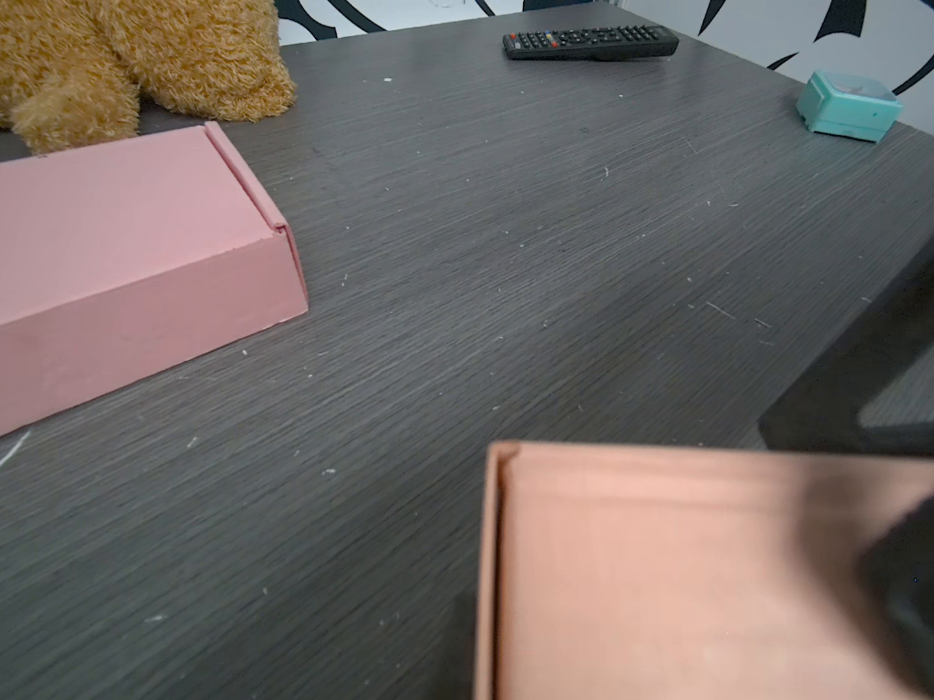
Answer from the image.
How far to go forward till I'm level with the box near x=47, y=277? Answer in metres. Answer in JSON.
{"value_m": 0.089}
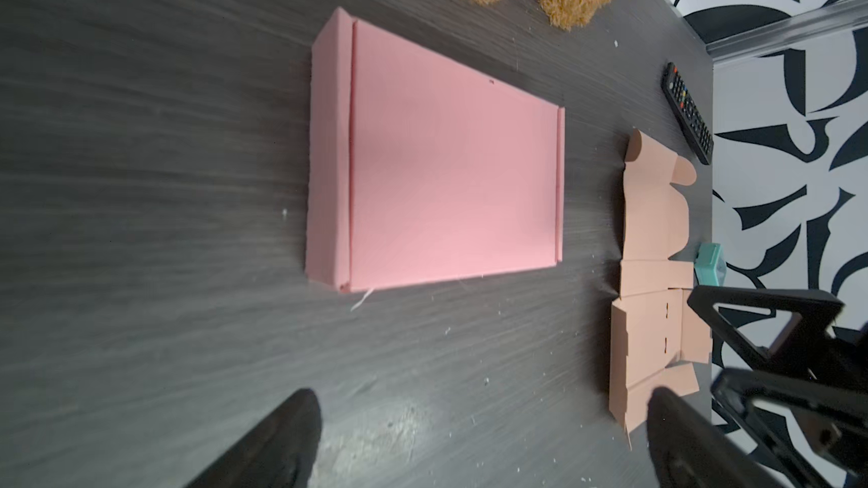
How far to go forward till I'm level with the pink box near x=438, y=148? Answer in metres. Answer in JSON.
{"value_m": 0.098}
